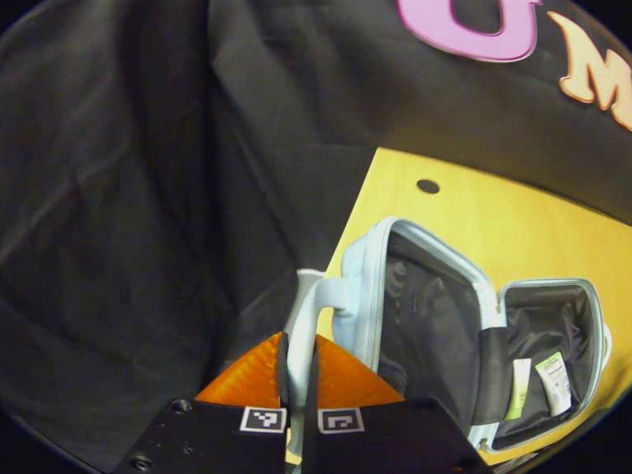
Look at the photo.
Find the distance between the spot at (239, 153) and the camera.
About 63.5 cm

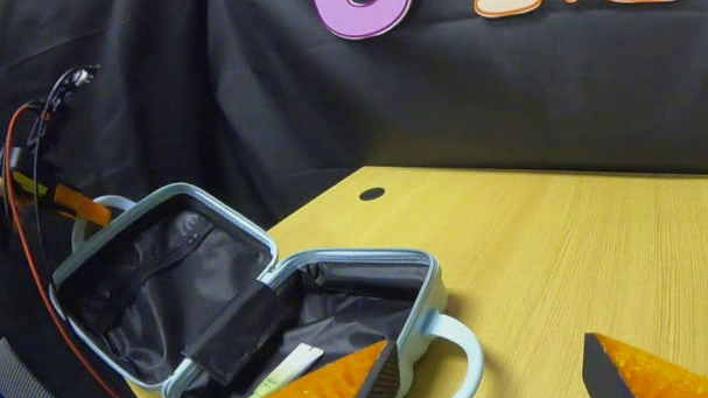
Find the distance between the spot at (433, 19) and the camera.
About 61.6 cm

